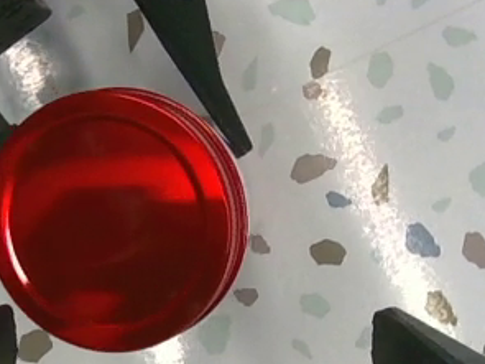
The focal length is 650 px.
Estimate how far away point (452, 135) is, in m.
0.287
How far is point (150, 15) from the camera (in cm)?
18.2
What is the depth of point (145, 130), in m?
0.148
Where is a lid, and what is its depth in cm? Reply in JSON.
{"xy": [115, 219], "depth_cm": 15.2}
